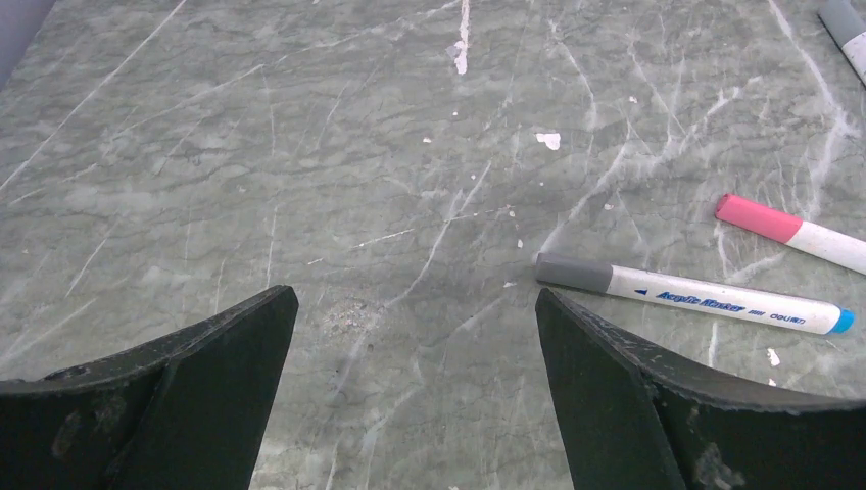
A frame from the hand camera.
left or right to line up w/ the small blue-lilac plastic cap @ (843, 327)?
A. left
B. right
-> B
